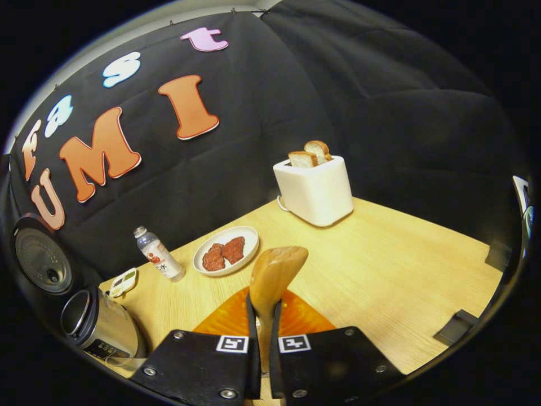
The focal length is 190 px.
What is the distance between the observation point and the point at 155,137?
516 millimetres

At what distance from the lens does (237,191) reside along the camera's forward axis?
27.79 inches

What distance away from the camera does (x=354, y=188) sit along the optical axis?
800 mm

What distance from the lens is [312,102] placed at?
706mm

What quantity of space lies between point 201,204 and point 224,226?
0.434ft

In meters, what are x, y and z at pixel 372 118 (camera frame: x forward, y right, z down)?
(0.536, 0.396, -0.369)

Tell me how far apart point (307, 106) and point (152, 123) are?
66.0cm

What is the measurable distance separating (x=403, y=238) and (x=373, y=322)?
201 mm

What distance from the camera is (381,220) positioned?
362mm

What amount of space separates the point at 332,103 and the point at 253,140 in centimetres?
40.9

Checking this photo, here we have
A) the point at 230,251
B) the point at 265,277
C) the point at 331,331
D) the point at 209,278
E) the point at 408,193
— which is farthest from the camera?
the point at 408,193

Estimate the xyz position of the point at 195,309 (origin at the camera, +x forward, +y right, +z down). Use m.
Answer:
(0.301, -0.160, 0.262)

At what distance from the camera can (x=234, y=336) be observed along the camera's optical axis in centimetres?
6.1

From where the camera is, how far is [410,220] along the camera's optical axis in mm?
315

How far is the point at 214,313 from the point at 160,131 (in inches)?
26.68

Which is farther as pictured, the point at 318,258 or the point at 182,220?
the point at 182,220

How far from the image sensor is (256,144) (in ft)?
2.229

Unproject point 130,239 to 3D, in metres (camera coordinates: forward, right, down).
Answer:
(0.571, -0.585, 0.173)

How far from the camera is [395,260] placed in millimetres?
248

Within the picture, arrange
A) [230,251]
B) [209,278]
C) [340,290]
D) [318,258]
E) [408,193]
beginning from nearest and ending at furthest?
1. [340,290]
2. [318,258]
3. [209,278]
4. [230,251]
5. [408,193]

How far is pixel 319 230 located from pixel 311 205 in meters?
0.084

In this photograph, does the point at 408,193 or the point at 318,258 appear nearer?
the point at 318,258
